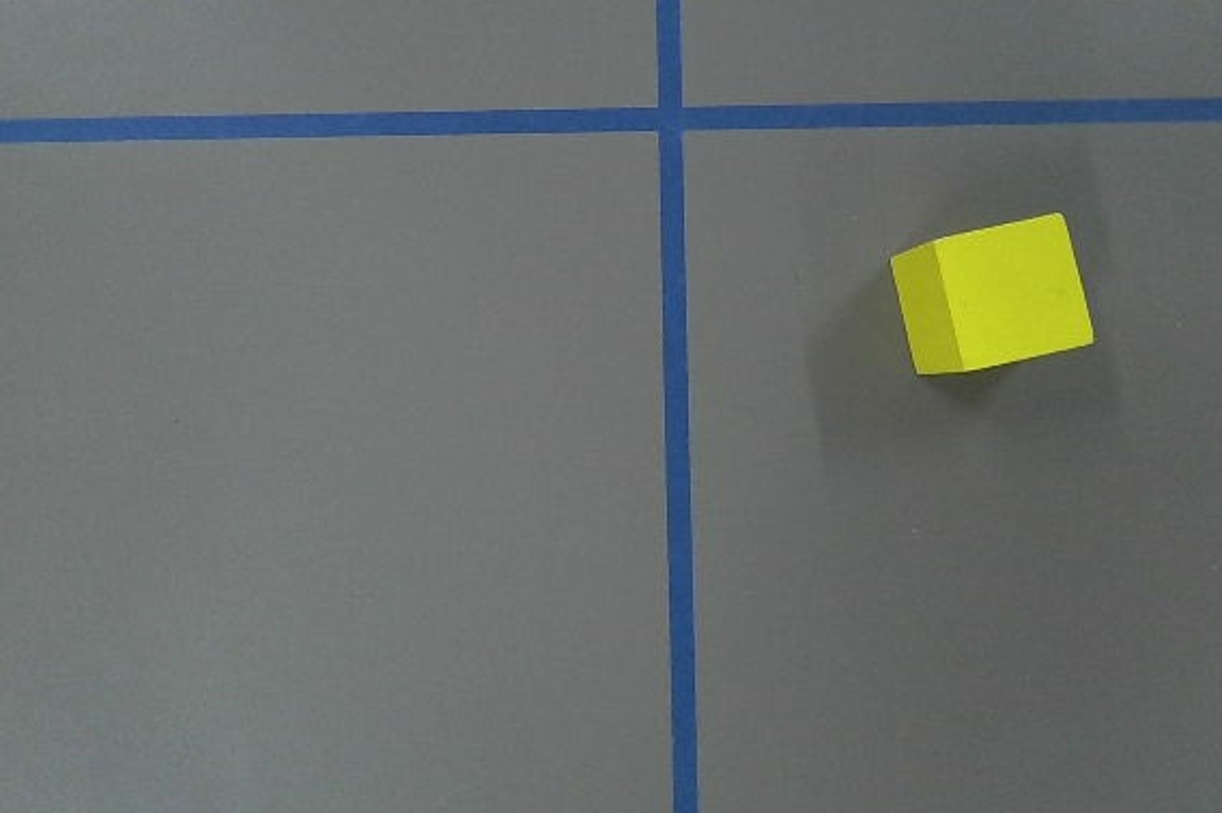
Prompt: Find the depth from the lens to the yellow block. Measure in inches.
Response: About 14.4 inches

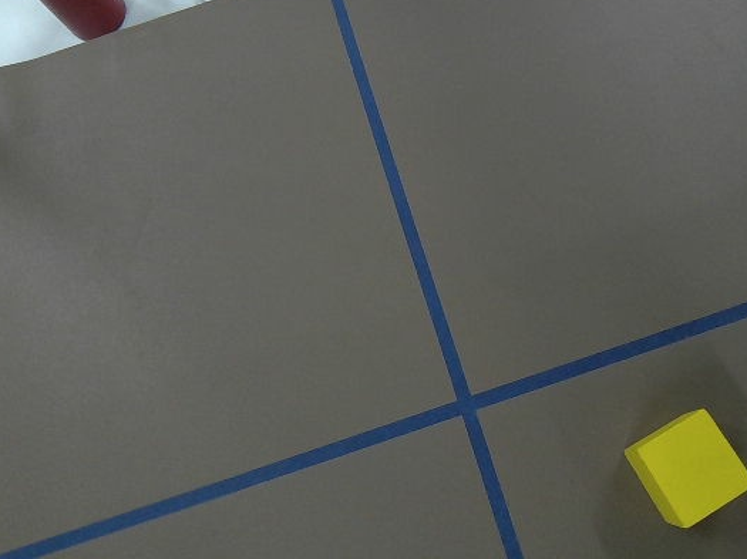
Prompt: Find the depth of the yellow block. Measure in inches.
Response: About 15.4 inches

